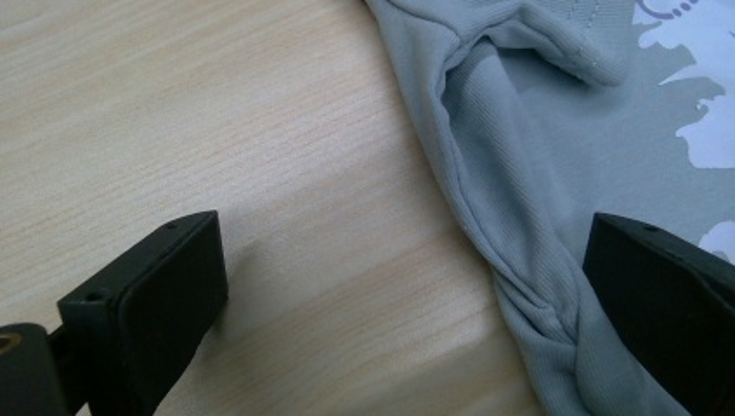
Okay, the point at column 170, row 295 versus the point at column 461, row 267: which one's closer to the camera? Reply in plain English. It's the point at column 170, row 295.
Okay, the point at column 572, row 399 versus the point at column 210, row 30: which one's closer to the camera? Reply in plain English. It's the point at column 572, row 399.
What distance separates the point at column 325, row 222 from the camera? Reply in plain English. I'd estimate 103 millimetres.
